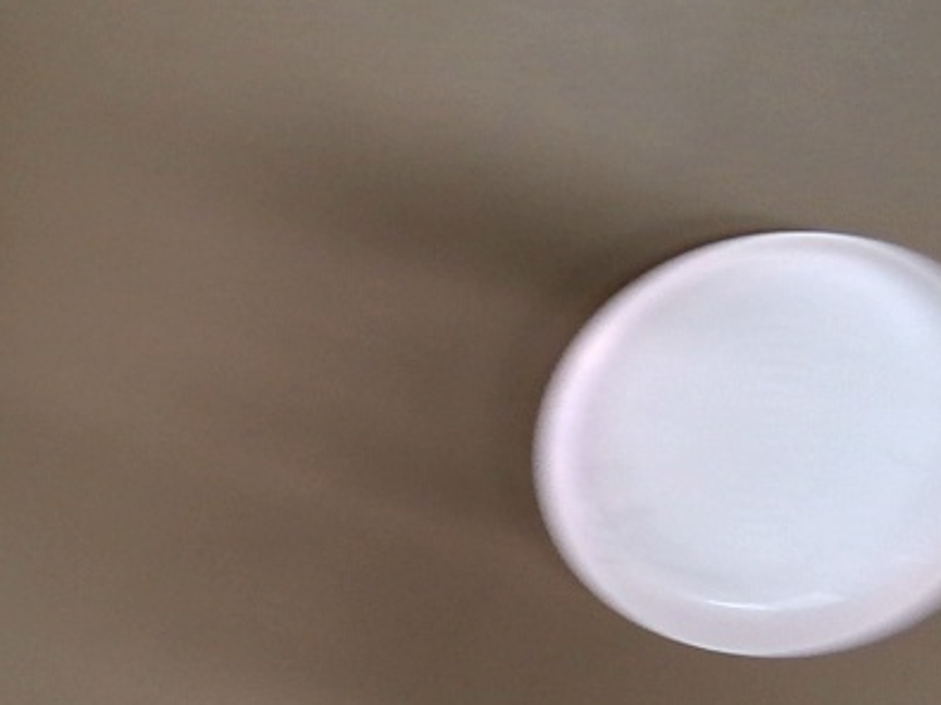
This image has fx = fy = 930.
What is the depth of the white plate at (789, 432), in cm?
40.0
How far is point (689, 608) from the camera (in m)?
0.41
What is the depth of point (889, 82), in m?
0.33
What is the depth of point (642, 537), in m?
0.41
